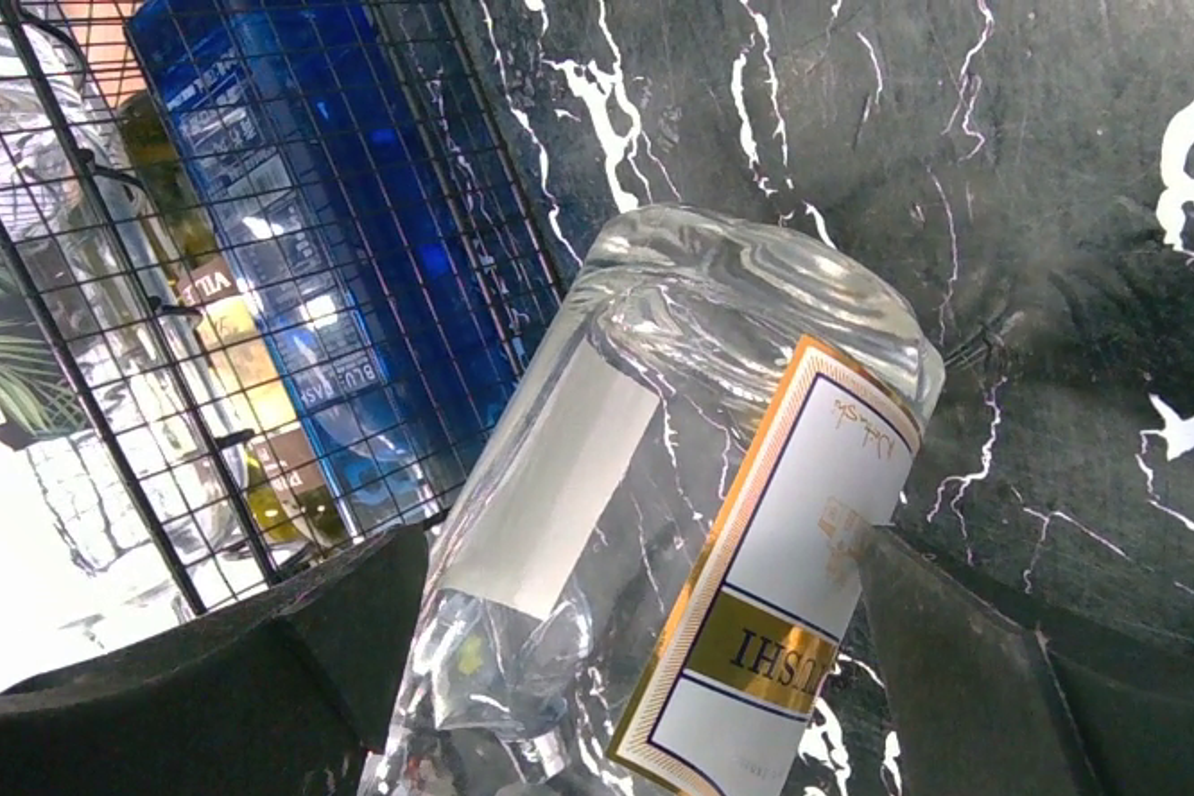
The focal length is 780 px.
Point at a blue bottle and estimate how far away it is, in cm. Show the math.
Position in the image: (397, 327)
Endpoints: (238, 281), (447, 186)
Size in the image = √((447 - 238)² + (281 - 186)²) = 230 px
Actual size ≈ 8.1 cm
Depth = focal length · actual size / size in the image = 780 · 8.1 / 230 = 27.5 cm
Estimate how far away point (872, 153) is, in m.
0.183
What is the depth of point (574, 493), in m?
0.147
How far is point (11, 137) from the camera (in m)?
0.192
